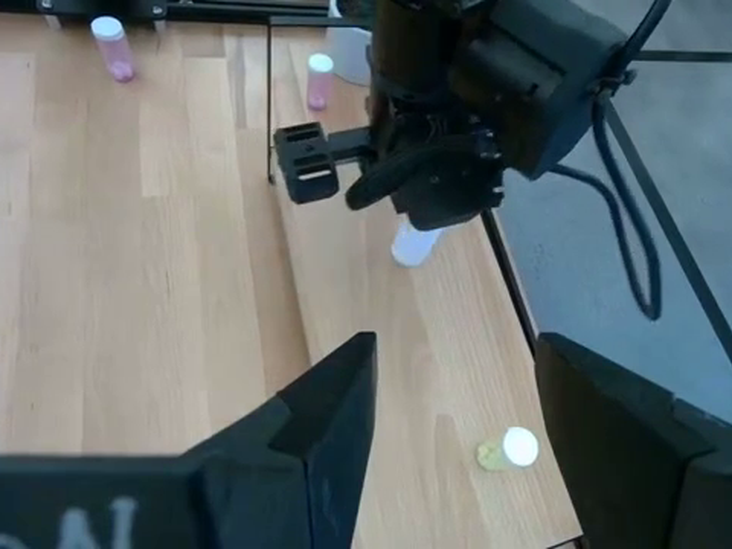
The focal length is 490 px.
Up/down (gripper camera) from the tool axis to the white cap at (520, 444) ... down
the white cap at (520, 444) L-R distance from jaws ... right: 3 in
